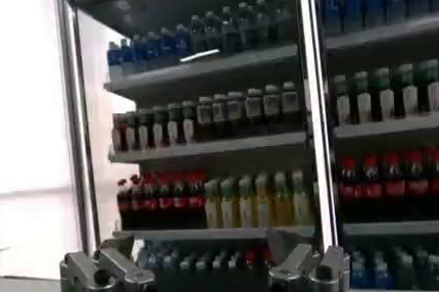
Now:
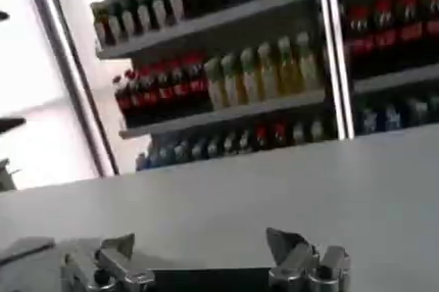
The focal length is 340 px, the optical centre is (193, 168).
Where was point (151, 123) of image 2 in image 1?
[146, 229]
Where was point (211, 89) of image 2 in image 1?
[208, 207]
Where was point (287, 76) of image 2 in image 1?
[281, 207]
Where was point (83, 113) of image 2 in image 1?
[83, 204]
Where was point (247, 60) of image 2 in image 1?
[245, 187]
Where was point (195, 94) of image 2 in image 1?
[192, 209]
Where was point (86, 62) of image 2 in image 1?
[96, 158]
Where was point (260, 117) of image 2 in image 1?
[253, 243]
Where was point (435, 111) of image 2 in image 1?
[421, 267]
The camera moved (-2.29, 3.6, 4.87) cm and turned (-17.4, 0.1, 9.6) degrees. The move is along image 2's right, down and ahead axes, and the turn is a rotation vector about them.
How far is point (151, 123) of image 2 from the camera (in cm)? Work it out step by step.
In image 1: (146, 229)
Lens distortion: small
Without the rotation = (146, 229) rotated by (17.4, -0.1, -9.6) degrees = (148, 132)
Disparity in y = 132 - 123 = 9 px, too small to triangulate
Depth: about 148.0 cm
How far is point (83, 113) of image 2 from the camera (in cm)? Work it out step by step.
In image 1: (83, 204)
Lens distortion: small
Without the rotation = (83, 204) rotated by (17.4, -0.1, -9.6) degrees = (81, 118)
Disparity in y = 118 - 113 = 5 px, too small to triangulate
Depth: about 231.8 cm
